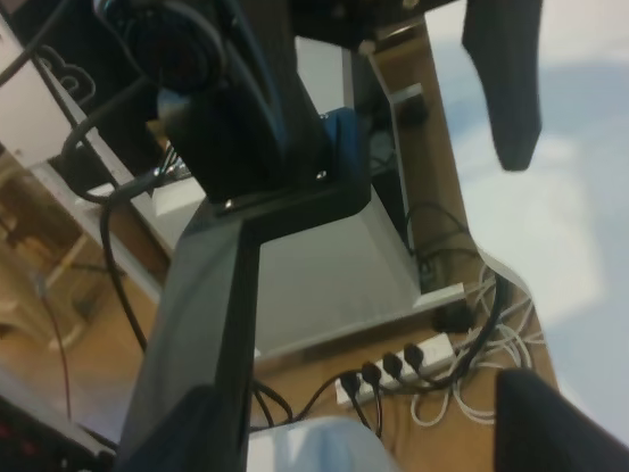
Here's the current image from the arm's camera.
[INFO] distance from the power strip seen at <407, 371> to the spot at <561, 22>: 0.720 m
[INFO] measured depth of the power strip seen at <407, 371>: 1.172 m
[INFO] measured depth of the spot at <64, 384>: 1.748 m
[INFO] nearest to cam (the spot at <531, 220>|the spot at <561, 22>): the spot at <531, 220>
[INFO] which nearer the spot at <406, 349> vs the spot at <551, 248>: the spot at <551, 248>
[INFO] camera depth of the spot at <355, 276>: 1.091 m
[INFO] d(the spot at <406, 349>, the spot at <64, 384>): 0.990 m
